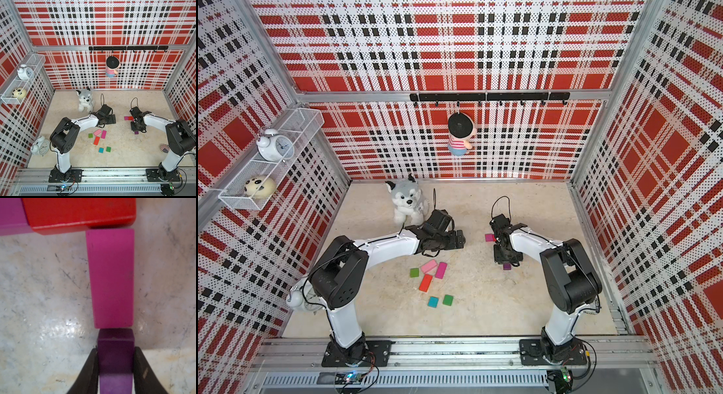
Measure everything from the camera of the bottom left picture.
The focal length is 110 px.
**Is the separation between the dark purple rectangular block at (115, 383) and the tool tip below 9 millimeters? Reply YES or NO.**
NO

